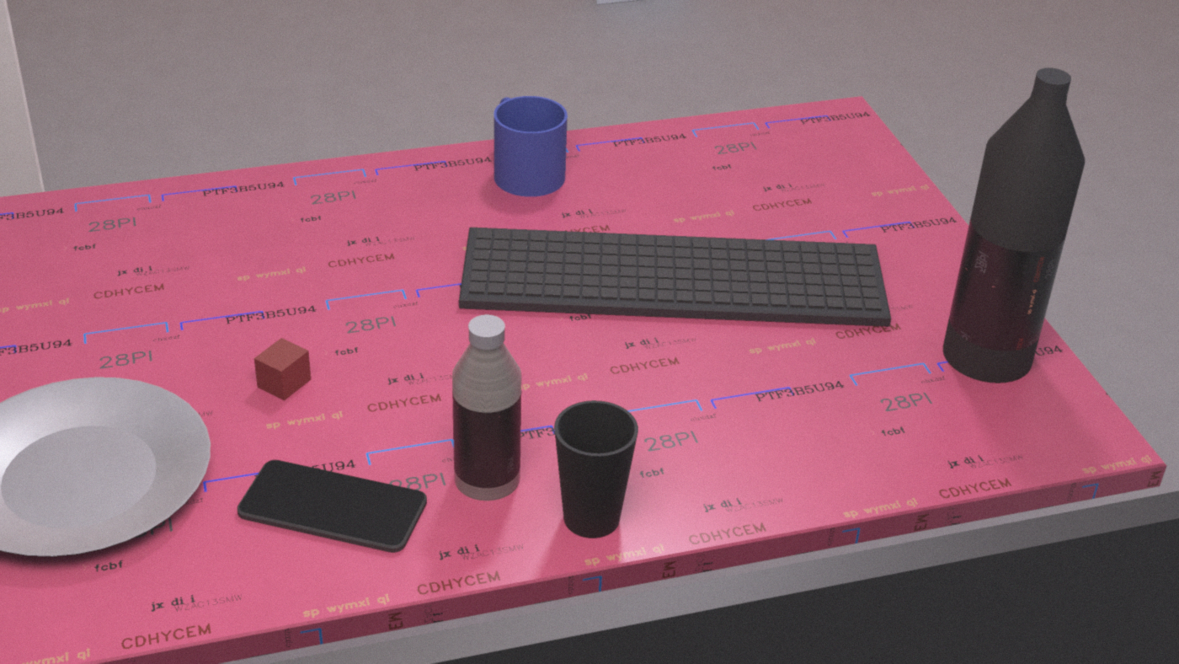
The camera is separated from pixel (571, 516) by 1.4 m.
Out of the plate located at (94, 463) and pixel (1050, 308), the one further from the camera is pixel (1050, 308).
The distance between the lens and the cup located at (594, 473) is 1.3 m.
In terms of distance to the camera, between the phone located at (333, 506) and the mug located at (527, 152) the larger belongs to the mug.
